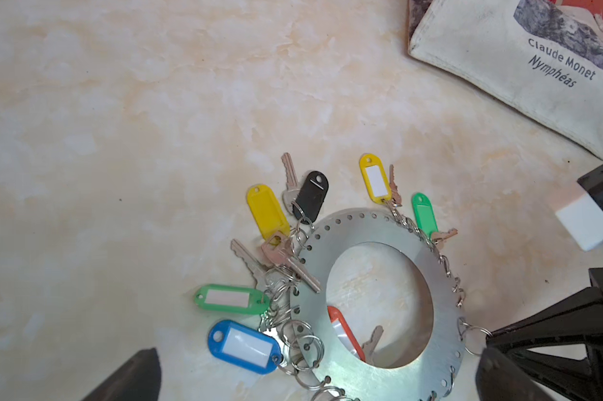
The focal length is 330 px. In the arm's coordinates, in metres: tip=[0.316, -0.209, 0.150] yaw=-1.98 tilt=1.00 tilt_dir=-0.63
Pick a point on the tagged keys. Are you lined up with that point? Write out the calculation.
Tagged keys: at (291, 265)
Where the gripper would land if lowered straight down: (242, 368)
Gap right in the image ~ 0.029 m
Gap up in the image ~ 0.063 m
Image right, in the arm's axes = (cos(yaw), sin(yaw)) = (cos(-1.98), sin(-1.98)) = (-0.398, -0.917)
Image up, in the arm's axes = (-sin(yaw), cos(yaw)) = (0.917, -0.398)
Move = gap right * image right + gap up * image up = 0.029 * (-0.398, -0.917) + 0.063 * (0.917, -0.398) = (0.046, -0.052) m
Target = tip + move = (0.316, -0.209) + (0.046, -0.052) = (0.362, -0.261) m
Length of the move = sqrt(0.046**2 + (-0.052)**2) = 0.069 m
Lined up (within 0.02 m)? 0.069 >= 0.02, so no
